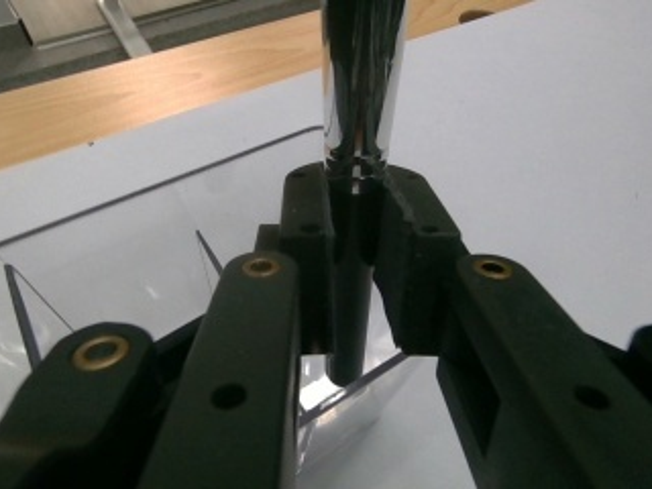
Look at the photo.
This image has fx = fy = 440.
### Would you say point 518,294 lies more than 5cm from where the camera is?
yes

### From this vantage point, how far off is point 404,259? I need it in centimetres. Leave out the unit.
8.5

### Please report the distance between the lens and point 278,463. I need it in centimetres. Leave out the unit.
4.4

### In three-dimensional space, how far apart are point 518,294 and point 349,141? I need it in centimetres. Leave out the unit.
4.6

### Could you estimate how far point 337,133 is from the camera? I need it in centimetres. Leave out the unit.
9.4

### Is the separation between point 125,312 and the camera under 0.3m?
yes

